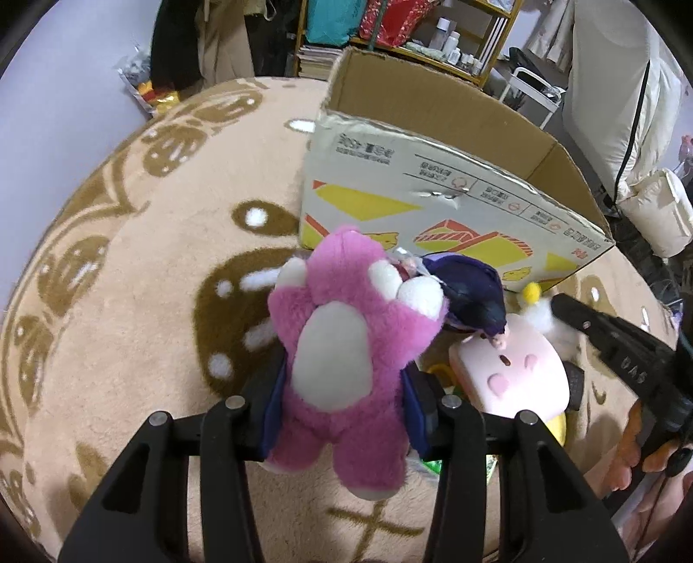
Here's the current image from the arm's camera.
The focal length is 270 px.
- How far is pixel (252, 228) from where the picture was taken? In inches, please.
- Roughly 7.8 inches.
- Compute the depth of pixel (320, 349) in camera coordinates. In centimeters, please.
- Around 9.7 centimeters.
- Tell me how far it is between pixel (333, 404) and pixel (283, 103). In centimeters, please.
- approx 37.7 centimeters
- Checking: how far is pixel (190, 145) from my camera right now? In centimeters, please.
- 24.6 centimeters, roughly.
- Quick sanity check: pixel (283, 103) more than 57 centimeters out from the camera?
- No
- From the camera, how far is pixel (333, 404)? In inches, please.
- Looks like 3.6 inches.
